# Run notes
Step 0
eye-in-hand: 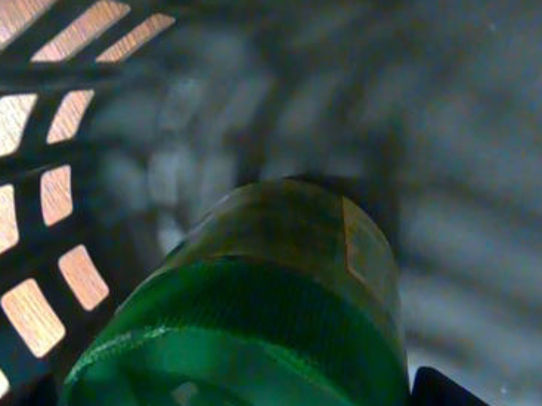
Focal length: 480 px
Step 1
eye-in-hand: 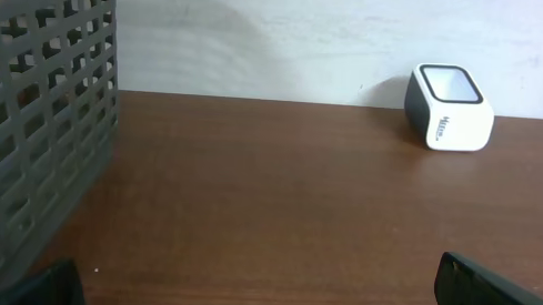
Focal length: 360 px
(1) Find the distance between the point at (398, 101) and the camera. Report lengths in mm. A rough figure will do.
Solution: The camera is separated from the point at (398, 101) by 624 millimetres.
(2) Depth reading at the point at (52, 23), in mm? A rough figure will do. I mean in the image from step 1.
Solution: The depth of the point at (52, 23) is 259 millimetres.
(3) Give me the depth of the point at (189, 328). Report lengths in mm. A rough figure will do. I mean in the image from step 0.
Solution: Along the camera's viewing axis, the point at (189, 328) is 71 millimetres out.
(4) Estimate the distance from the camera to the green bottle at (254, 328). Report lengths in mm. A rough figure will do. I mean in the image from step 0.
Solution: The camera is separated from the green bottle at (254, 328) by 72 millimetres.
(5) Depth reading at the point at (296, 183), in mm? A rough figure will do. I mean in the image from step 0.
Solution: The estimated depth of the point at (296, 183) from the camera is 141 millimetres.
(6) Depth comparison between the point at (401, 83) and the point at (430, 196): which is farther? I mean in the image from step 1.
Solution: Of the point at (401, 83) and the point at (430, 196), the more remote from the camera is the point at (401, 83).
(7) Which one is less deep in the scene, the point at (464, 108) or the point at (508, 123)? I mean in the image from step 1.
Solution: Looking at the point at (464, 108) and the point at (508, 123), what sits nearer the lens is the point at (464, 108).
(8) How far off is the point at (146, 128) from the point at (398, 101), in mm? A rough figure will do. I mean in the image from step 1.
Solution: The point at (398, 101) and the point at (146, 128) are 416 millimetres apart.
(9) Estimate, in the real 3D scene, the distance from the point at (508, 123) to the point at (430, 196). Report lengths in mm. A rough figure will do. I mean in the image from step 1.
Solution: Measured point to point, the point at (508, 123) and the point at (430, 196) are 300 millimetres apart.
